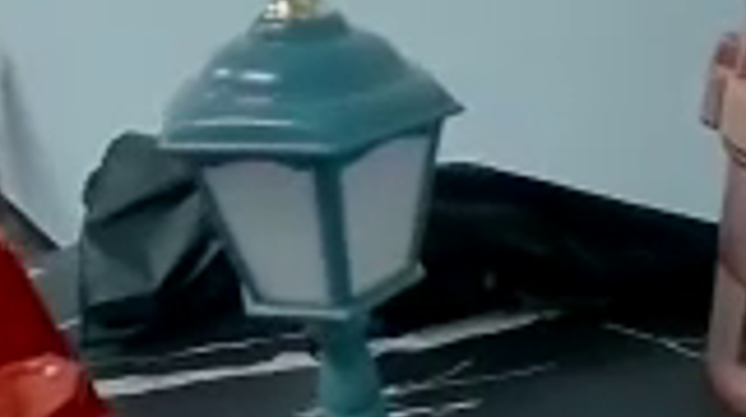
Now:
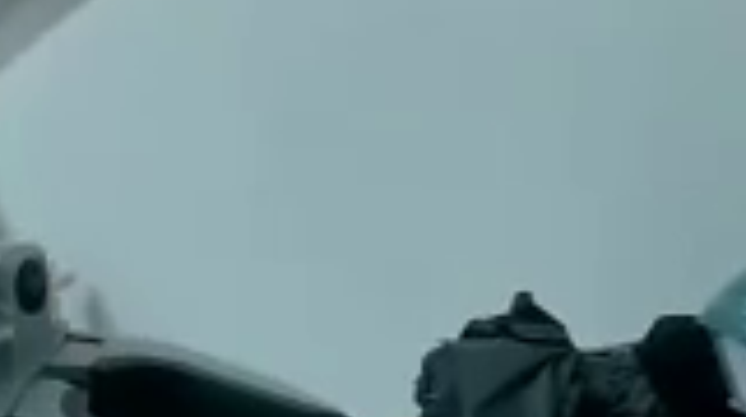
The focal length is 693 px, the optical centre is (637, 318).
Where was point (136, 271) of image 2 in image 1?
[50, 46]
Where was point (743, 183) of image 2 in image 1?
[590, 7]
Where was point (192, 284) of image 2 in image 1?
[78, 64]
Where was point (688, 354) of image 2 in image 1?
hidden
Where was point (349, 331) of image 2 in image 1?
hidden
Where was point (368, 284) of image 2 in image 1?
hidden
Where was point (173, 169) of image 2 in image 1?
out of view
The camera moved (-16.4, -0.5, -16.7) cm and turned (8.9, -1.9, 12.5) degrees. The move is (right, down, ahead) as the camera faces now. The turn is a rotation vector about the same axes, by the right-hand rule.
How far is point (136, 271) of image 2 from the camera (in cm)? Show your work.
In image 1: (50, 46)
Lens distortion: too large to triangulate
Depth ≈ 149.0 cm
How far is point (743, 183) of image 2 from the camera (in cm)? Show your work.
In image 1: (590, 7)
Lens distortion: too large to triangulate
Depth ≈ 67.7 cm
